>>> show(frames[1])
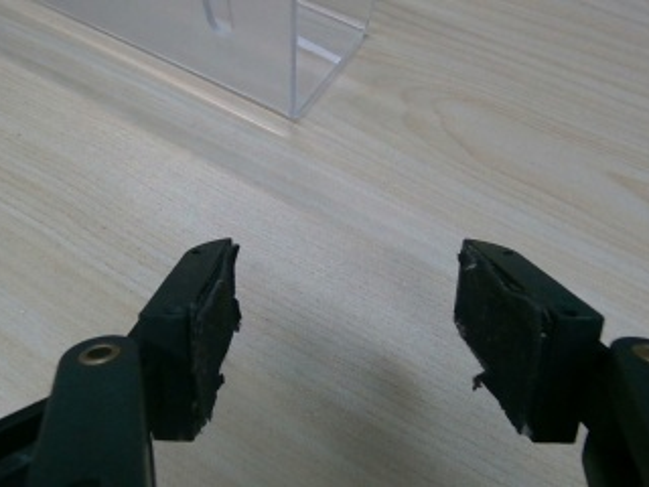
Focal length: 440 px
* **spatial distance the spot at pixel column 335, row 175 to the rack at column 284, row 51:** 44mm
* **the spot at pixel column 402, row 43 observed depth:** 194mm
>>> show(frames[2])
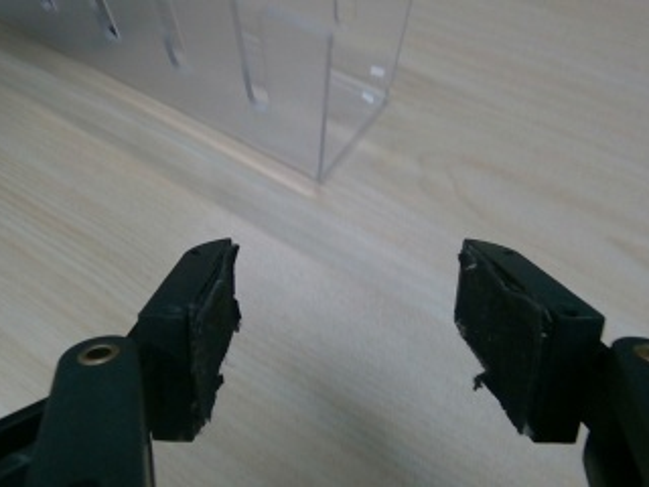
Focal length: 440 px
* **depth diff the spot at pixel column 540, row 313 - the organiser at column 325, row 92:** -74mm
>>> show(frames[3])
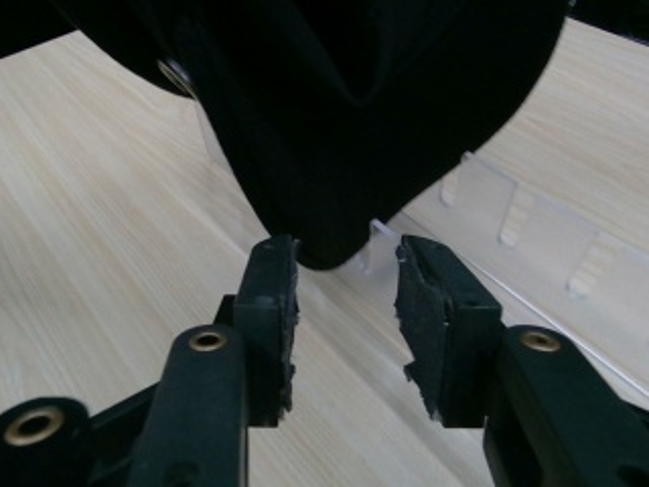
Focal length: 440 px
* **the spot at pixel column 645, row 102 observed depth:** 354mm
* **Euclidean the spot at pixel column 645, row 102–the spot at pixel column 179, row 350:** 416mm
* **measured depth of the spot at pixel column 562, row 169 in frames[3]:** 307mm
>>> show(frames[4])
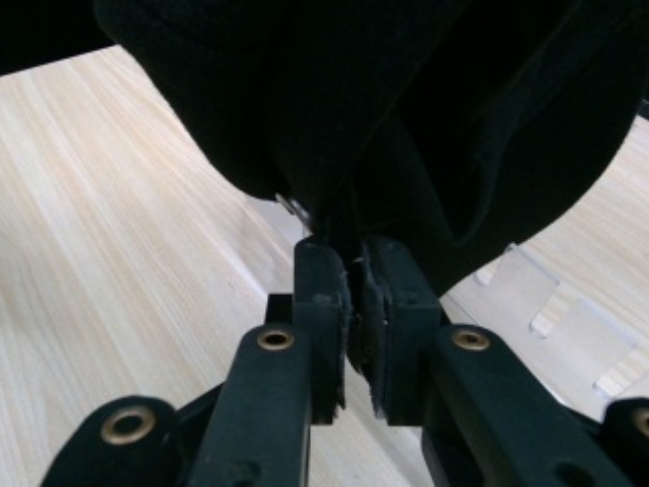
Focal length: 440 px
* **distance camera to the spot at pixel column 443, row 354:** 70mm
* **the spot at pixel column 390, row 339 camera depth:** 78mm
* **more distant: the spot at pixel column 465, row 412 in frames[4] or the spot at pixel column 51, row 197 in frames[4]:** the spot at pixel column 51, row 197 in frames[4]
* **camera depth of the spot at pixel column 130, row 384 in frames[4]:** 225mm
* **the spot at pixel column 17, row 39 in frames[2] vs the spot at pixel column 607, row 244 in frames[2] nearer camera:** the spot at pixel column 607, row 244 in frames[2]
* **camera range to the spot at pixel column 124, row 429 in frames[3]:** 63mm
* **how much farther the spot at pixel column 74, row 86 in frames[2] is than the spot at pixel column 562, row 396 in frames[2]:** 135mm
